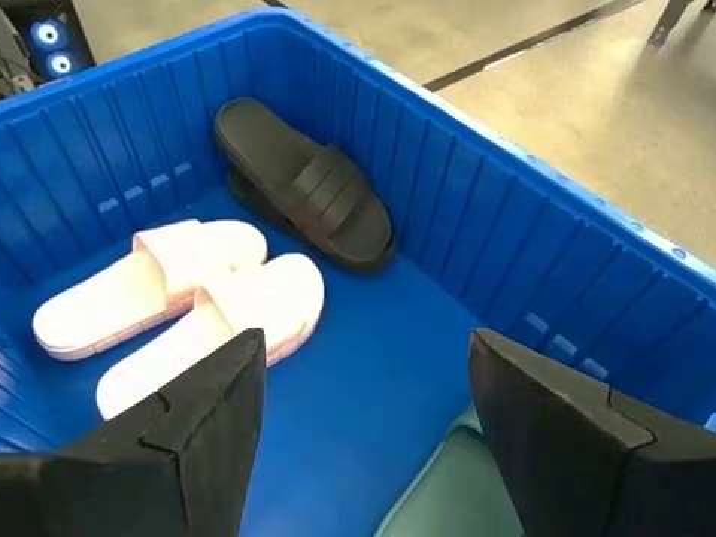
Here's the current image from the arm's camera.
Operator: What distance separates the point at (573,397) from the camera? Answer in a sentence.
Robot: Relative to the camera, the point at (573,397) sits at a depth of 7.6 centimetres.
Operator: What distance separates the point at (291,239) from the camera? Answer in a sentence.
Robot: Relative to the camera, the point at (291,239) sits at a depth of 58.8 centimetres.
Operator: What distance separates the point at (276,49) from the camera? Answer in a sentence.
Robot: Relative to the camera, the point at (276,49) sits at a depth of 55.2 centimetres.
